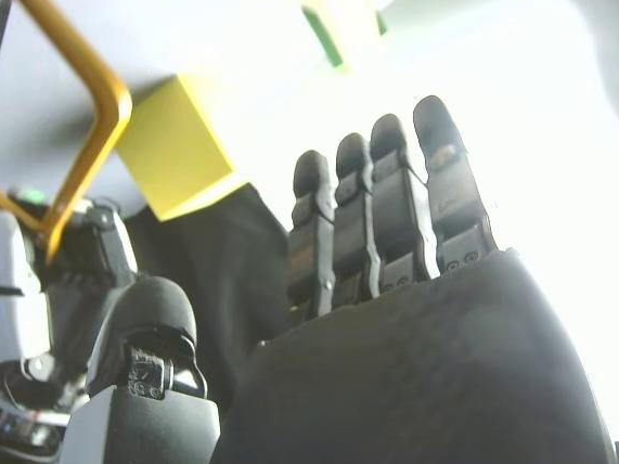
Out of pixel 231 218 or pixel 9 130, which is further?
pixel 231 218

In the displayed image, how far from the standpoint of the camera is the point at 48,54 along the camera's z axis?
246 millimetres

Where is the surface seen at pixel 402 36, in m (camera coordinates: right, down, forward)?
(0.137, -0.286, 0.529)

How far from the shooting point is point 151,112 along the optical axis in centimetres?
38.5

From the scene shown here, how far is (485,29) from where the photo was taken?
18.92 inches

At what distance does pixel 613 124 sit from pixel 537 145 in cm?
9.1

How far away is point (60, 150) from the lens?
38.6 cm

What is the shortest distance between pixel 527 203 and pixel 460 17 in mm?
287

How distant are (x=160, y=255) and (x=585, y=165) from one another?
37.81 inches

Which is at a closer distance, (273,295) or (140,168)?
(140,168)

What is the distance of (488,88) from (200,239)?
762mm

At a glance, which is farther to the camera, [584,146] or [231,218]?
[231,218]

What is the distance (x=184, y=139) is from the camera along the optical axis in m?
0.384

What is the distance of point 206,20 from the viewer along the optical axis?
30.9cm

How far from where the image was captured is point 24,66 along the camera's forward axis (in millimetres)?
245

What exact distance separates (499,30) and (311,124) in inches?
13.25

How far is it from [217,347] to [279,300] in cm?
21.5

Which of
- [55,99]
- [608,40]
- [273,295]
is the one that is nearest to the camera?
[55,99]

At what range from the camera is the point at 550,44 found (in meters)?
0.451

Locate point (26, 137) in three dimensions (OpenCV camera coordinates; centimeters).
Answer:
(-24.4, -8.2, 32.5)

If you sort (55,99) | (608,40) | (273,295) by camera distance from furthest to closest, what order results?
(273,295), (608,40), (55,99)

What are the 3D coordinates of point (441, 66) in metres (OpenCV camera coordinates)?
(0.194, -0.243, 0.526)

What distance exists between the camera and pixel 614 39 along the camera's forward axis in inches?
16.31
